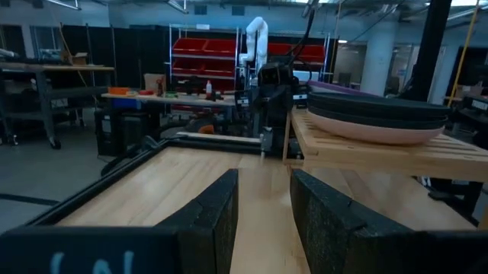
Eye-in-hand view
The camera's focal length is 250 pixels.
| range to the dark plate near column 385, row 122 from gripper tips (mm) | 260 |
